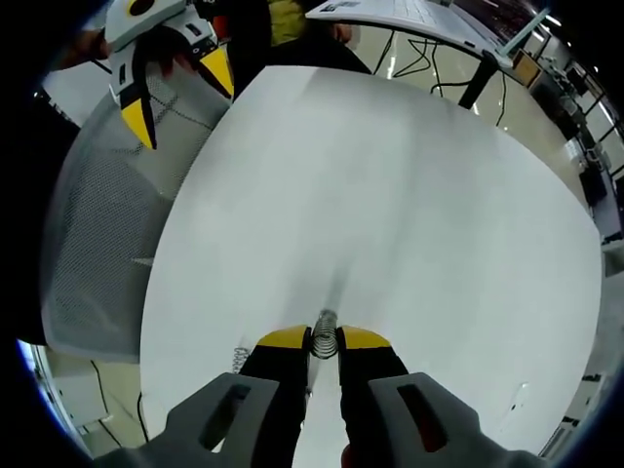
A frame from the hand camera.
Is the point at [281, 174] more distant from the camera than 40 cm?
Answer:
no
Give the depth of the point at [292, 85] relative to the camera. Report lengths in cm.
Answer:
26.6
What's the range from the camera to the point at [443, 393] (cm)?
Answer:
4.2
Depth check: is the point at [164, 206] in front of the point at [214, 208] from the camera's point of view?
Answer:
no
How much distance separates the camera from the point at [333, 117] (cm)?
Answer:
24.2
